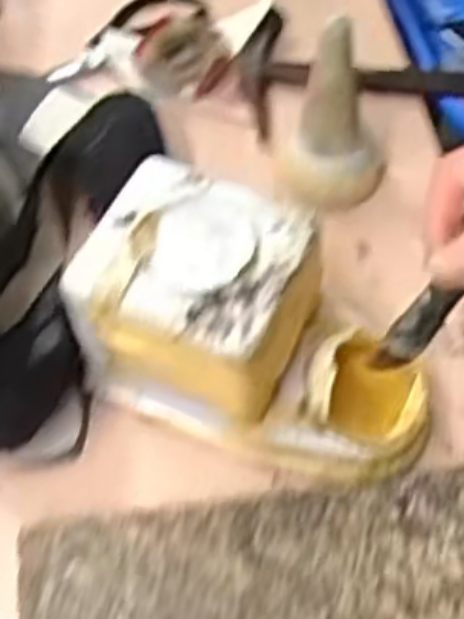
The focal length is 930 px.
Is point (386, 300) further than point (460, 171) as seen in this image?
Yes

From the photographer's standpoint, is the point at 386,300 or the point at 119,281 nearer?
the point at 119,281

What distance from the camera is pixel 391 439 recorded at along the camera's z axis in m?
0.536

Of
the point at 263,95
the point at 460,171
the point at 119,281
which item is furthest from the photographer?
the point at 263,95

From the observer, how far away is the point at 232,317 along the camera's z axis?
0.483 m

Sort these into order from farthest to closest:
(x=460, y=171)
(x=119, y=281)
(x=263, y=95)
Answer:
(x=263, y=95) > (x=119, y=281) > (x=460, y=171)

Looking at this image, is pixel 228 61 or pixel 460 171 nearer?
pixel 460 171

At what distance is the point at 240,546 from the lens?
526 millimetres

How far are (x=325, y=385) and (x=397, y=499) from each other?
7.2 centimetres

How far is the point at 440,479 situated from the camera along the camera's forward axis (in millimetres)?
537

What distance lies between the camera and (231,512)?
0.533m

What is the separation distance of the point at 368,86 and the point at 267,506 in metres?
0.346

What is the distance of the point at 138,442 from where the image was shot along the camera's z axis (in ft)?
1.875

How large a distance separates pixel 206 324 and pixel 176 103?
0.936ft

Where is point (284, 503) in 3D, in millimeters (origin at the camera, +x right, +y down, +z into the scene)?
(29, 106, 530)

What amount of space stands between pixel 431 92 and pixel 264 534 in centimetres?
35.7

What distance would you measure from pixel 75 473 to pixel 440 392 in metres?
0.227

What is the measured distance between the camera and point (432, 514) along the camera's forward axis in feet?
1.717

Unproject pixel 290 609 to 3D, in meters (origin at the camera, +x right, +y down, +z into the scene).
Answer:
(0.030, 0.153, 0.502)

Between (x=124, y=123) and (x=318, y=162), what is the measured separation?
138 millimetres

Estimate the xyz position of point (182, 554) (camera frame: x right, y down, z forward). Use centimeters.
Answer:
(-2.7, 13.1, 52.0)

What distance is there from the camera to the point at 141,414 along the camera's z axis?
576mm

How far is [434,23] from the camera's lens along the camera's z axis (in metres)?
1.153
